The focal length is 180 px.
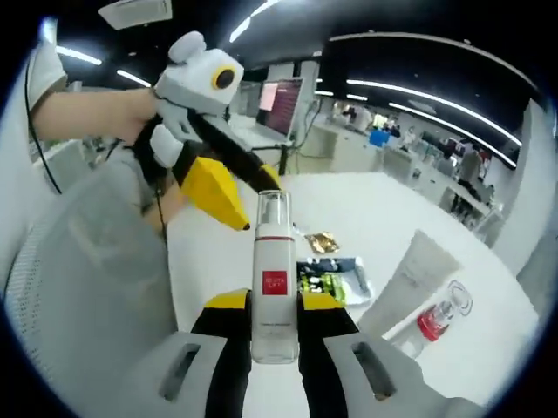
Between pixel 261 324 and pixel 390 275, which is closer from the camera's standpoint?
pixel 261 324

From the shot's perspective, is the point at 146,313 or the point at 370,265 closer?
the point at 146,313

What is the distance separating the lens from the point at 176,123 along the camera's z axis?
0.119 m

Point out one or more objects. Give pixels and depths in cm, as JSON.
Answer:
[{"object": "white bottle", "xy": [275, 296], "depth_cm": 9.9}]

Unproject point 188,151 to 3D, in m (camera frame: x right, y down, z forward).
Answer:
(-0.056, -0.037, 0.106)

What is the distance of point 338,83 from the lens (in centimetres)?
423.4

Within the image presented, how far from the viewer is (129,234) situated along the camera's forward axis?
23.7 cm

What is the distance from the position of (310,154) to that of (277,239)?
3612 millimetres

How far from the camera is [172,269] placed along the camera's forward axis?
28.1 centimetres

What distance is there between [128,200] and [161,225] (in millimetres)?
114

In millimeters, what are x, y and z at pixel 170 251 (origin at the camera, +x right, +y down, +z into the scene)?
(-208, 82, 317)

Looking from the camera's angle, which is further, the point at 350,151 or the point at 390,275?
the point at 350,151

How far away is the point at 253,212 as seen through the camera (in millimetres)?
473

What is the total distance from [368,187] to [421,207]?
29.3 cm

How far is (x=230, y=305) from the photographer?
85mm

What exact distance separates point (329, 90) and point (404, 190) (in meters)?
5.048

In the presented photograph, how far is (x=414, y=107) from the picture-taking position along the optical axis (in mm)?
3472

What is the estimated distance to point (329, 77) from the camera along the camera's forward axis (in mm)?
4221
